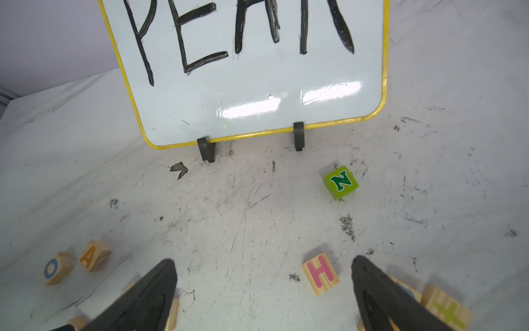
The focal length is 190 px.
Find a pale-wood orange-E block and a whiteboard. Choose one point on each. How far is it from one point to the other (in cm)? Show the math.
Pale-wood orange-E block: pixel (96, 252), depth ≈ 26.6 cm
Whiteboard: pixel (272, 79), depth ≈ 24.0 cm
Difference across the image ≈ 33.4 cm
Depth difference = 26.6 - 24.0 = 2.6 cm
Distance = √(difference across the image² + depth difference²) = √(33.4² + 2.6²) = 33.5 cm
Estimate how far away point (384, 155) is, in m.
0.244
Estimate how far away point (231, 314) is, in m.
0.216
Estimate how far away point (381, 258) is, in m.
0.206
